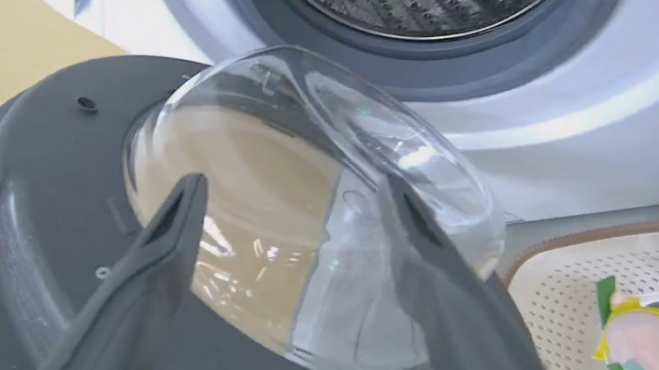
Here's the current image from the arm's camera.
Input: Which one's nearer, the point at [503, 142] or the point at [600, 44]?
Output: The point at [600, 44].
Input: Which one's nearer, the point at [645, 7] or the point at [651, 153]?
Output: The point at [645, 7].
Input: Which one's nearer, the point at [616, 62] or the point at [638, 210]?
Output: The point at [616, 62].
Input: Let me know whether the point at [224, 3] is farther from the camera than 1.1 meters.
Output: No.
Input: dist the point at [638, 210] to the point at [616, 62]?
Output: 0.29 meters.
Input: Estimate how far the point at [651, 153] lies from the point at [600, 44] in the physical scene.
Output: 0.17 meters.
